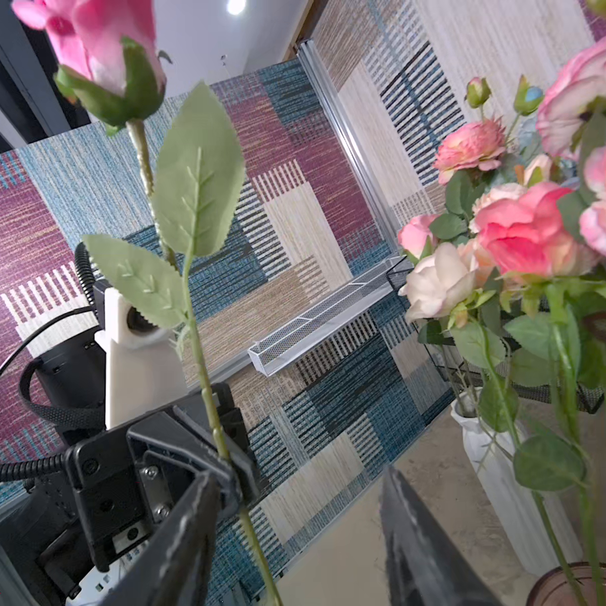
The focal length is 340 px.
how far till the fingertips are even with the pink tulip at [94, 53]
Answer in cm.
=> 11.4cm
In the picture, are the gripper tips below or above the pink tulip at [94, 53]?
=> below
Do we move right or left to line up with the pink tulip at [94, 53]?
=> left
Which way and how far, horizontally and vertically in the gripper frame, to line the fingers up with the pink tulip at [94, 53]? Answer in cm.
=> left by 8.6cm, up by 11.0cm
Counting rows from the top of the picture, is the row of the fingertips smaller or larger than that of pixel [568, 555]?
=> smaller
